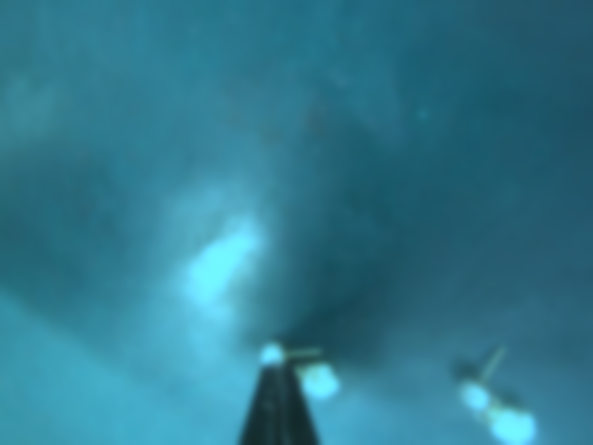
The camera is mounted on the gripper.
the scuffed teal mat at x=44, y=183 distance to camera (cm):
9.6
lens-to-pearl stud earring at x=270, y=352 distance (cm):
10.6
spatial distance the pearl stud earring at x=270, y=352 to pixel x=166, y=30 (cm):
10.2
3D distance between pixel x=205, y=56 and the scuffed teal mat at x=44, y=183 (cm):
7.1
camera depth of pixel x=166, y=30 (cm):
8.3
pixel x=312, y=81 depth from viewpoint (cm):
8.5
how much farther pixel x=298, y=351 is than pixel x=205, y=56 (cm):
2.3
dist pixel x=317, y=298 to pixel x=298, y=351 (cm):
2.1
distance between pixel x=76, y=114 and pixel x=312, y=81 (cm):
7.7
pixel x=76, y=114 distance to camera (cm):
9.0
